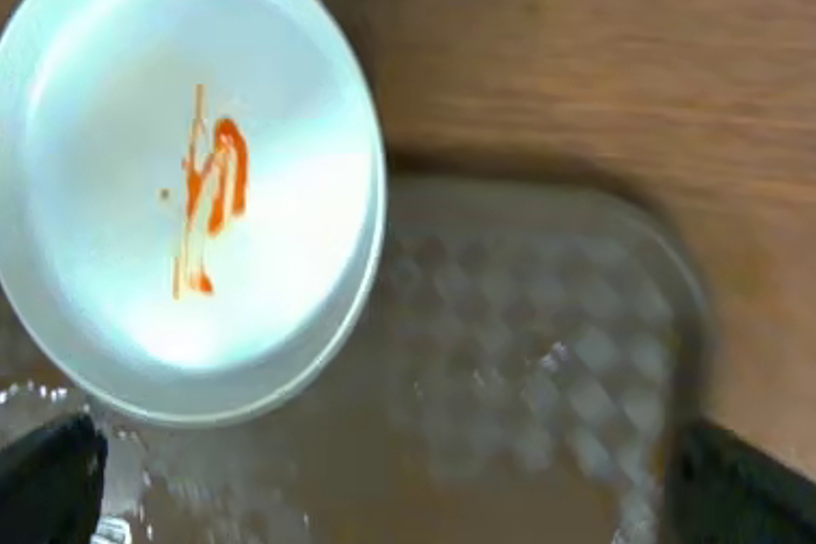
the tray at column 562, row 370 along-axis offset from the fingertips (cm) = 12.4
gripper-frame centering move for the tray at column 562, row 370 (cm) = 6.2 right, 8.5 down
